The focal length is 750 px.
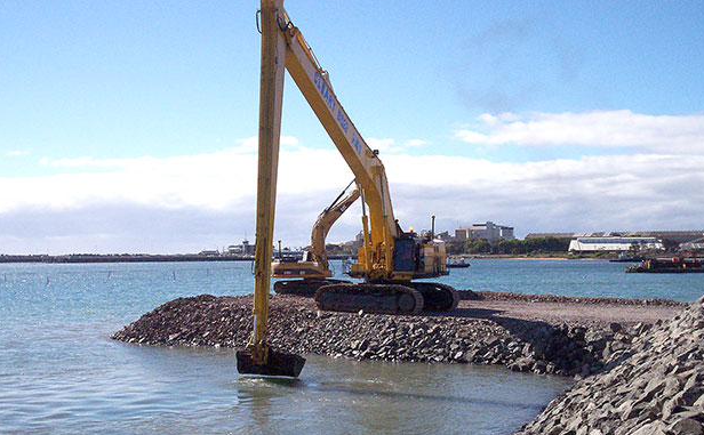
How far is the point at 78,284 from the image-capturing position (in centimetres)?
7549

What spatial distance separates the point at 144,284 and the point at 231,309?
173 ft

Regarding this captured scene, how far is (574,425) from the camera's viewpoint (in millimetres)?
8852

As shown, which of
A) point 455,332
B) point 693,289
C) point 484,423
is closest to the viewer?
point 484,423

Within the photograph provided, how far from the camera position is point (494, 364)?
56.3 ft

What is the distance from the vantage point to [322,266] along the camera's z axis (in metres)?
28.0

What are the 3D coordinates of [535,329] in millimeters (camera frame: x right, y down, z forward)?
(4436, 2709, 17951)

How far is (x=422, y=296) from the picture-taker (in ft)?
73.4

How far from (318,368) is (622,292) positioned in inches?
1260

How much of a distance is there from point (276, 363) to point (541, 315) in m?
8.99

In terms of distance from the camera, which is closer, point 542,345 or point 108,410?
point 108,410

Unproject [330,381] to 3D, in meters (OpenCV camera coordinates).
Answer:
(-0.45, 3.49, 15.80)

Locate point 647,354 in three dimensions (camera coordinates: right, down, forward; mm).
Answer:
(4815, 2235, 12069)

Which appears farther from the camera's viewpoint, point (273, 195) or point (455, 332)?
point (455, 332)

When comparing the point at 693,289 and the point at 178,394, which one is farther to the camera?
the point at 693,289

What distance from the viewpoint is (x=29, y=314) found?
3566 centimetres

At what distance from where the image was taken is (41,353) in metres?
21.2

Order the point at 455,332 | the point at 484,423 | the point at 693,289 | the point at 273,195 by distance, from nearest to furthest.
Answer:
the point at 484,423 → the point at 273,195 → the point at 455,332 → the point at 693,289

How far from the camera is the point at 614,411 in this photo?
27.6 feet

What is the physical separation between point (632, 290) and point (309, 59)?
3639cm

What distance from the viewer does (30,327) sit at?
95.4 ft

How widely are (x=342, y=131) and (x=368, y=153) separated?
2.04m

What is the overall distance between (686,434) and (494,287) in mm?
49022
